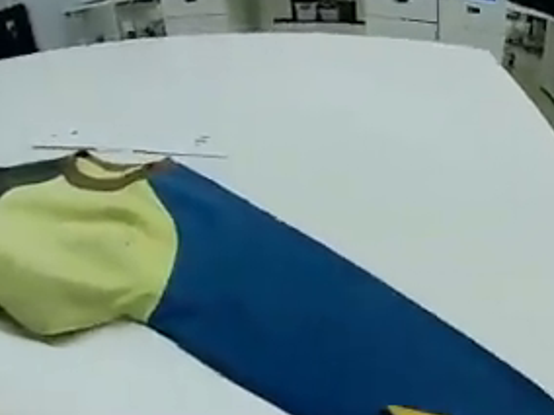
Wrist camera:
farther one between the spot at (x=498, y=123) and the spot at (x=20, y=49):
The spot at (x=20, y=49)
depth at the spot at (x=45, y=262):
0.26 m
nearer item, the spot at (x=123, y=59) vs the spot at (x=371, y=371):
The spot at (x=371, y=371)
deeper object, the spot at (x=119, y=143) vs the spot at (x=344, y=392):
The spot at (x=119, y=143)
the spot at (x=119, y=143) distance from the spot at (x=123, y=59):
0.48 m
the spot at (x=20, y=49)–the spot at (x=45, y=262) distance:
2.71 m
